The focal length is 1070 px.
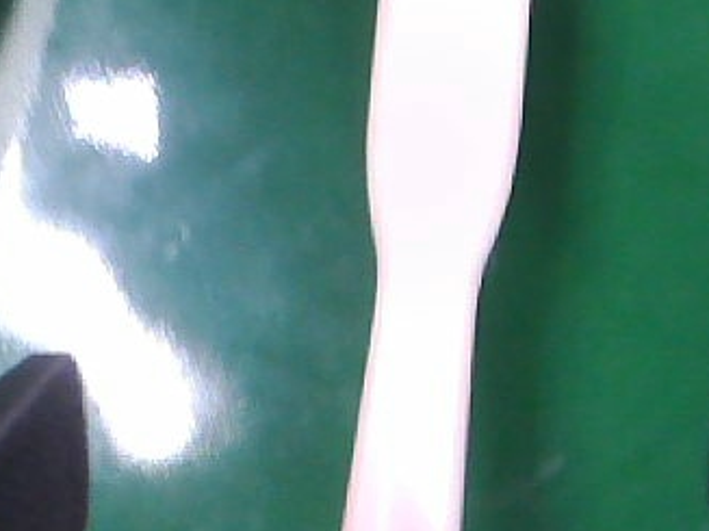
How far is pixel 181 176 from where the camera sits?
0.322m

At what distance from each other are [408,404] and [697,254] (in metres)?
0.117

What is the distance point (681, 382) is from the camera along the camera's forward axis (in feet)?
0.989

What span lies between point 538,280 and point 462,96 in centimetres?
7.3

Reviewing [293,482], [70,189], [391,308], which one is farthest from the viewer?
[70,189]

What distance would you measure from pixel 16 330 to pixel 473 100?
5.89 inches

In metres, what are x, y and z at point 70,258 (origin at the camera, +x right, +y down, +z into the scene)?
(-0.083, -0.002, 0.319)

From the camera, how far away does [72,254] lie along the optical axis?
320mm

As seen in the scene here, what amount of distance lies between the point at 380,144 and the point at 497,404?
0.087 m

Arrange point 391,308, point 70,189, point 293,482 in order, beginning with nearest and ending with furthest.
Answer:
point 391,308 → point 293,482 → point 70,189

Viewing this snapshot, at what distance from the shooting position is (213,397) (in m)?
0.308

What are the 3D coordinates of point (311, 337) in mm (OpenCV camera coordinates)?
(-12, 20, 310)

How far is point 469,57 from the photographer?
0.260 m

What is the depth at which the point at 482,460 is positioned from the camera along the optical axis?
30.0 centimetres

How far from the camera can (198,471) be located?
0.304m

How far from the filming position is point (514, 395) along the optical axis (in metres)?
0.303

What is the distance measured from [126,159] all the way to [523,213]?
0.120 metres

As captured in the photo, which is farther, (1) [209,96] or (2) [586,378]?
(1) [209,96]

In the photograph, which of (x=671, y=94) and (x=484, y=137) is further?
(x=671, y=94)

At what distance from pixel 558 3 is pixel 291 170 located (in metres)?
0.098

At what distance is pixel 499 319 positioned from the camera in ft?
1.009

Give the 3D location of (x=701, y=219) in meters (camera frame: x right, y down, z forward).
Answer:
(0.101, -0.013, 0.310)

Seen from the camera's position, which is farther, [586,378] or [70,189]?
[70,189]
